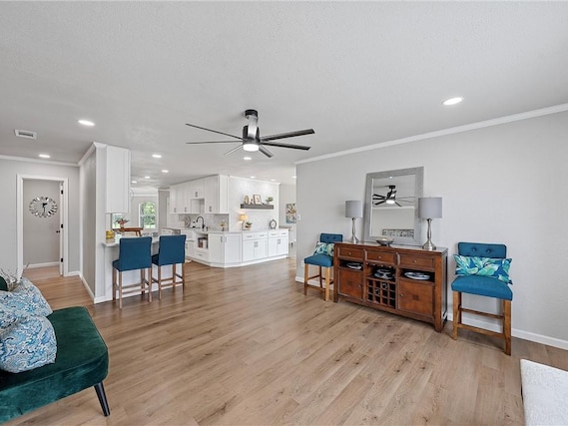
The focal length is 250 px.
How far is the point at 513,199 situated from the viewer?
2.96 meters

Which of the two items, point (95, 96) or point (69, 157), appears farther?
point (69, 157)

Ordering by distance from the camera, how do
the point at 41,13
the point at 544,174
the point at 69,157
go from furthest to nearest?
the point at 69,157 → the point at 544,174 → the point at 41,13

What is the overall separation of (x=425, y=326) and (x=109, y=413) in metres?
3.25

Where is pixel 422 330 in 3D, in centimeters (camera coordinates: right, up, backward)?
(161, -138, -304)

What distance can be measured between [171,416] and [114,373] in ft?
2.63

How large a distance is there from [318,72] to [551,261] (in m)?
3.05

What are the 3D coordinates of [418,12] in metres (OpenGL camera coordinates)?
(0.72, 1.09, -1.41)

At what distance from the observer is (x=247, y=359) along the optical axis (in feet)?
7.73

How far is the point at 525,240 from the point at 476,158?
3.46ft

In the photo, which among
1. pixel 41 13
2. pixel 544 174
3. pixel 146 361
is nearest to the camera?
pixel 41 13

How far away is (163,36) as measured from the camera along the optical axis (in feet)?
4.99

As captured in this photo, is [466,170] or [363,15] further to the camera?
[466,170]

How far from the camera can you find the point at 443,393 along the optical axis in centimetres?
200

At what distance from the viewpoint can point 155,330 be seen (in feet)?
9.41

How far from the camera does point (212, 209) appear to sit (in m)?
6.90

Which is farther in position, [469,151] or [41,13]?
[469,151]

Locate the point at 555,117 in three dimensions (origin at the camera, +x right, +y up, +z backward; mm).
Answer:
(2768, 981, -2736)

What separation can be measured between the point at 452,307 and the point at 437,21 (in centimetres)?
296

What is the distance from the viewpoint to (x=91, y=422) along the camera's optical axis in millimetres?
1592

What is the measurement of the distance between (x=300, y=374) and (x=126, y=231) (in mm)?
5003

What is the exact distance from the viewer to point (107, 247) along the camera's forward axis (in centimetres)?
391

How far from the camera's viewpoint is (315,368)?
7.38ft
